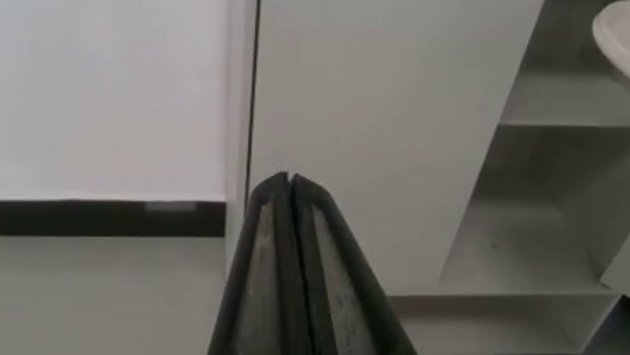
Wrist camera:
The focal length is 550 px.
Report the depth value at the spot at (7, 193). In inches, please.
29.6 inches
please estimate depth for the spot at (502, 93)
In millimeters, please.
523 millimeters
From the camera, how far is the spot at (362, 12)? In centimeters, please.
45.3 centimeters
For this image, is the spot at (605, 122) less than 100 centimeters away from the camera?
Yes
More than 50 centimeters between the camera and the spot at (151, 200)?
Yes
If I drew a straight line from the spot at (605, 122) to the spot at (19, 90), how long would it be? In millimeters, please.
693 millimeters
